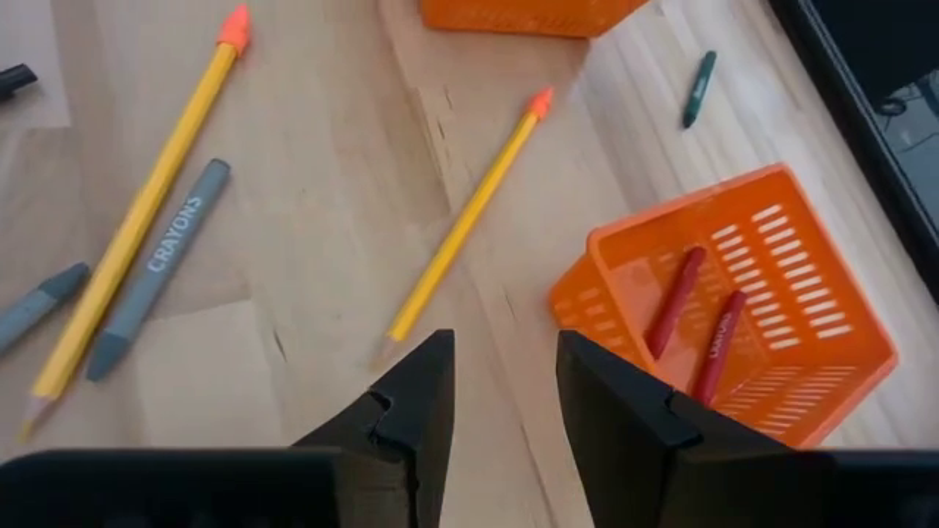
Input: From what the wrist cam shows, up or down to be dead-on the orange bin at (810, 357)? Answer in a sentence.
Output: The gripper, to aim squarely at the orange bin at (810, 357), must move in the image down.
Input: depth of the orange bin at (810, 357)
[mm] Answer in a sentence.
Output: The orange bin at (810, 357) lies at roughly 256 mm from the camera.
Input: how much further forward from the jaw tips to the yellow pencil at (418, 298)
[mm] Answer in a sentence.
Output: The yellow pencil at (418, 298) lies ahead of the gripper tips, along the gripper axis, by 87 mm.
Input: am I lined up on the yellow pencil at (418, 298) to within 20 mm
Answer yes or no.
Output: no
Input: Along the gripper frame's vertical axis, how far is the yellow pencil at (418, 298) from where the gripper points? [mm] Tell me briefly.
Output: Go 27 mm down.
